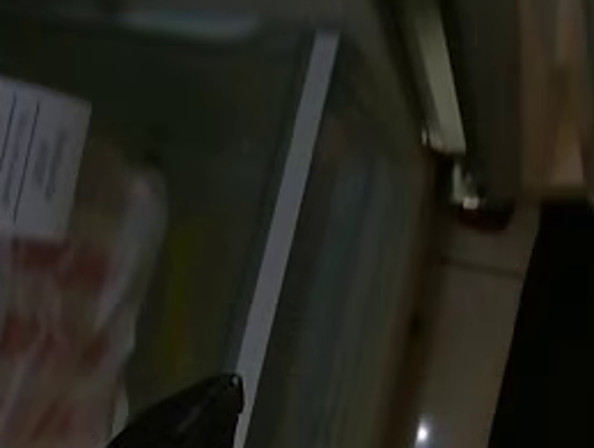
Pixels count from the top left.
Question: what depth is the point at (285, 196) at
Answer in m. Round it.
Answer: 0.48 m

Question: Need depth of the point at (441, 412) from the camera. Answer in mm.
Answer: 777 mm

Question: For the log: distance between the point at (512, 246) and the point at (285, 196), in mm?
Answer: 368 mm

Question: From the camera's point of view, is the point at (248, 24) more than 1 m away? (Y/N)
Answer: N

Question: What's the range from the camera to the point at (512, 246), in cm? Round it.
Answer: 80 cm

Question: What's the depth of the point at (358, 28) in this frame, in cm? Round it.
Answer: 49 cm

